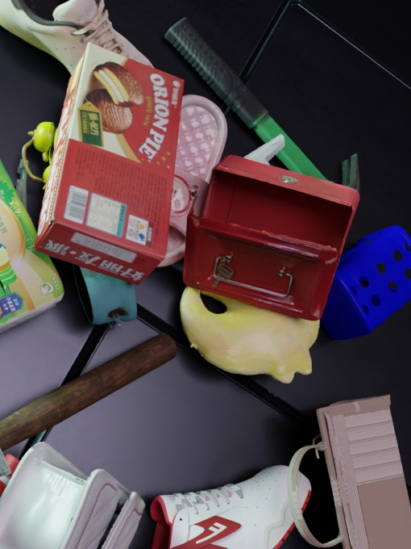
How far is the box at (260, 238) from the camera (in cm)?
78.8
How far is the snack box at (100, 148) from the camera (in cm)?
73.8
